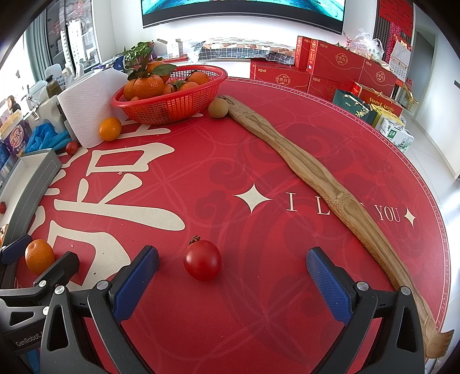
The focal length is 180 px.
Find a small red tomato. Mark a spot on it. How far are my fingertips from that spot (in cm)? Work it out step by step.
Where the fingertips would meet: pixel (233, 245), depth ≈ 12.9 cm
Small red tomato: pixel (202, 260), depth ≈ 9.2 cm
Forward = object depth - fingertip depth = 9.2 - 12.9 = -3.7 cm
Right of the fingertips ≈ -1.7 cm
Down from the fingertips ≈ -0.2 cm
Straight-line distance = sqrt(forward^2 + right^2 + down^2) = sqrt((-3.7)^2 + (-1.7)^2 + (-0.2)^2) = 4.1 cm
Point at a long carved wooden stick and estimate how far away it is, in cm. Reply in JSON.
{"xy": [325, 183], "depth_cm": 13.8}
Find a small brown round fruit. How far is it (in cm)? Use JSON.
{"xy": [218, 108], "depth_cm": 19.7}
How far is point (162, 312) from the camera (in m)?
0.09
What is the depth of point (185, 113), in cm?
19.3
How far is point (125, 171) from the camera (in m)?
0.16
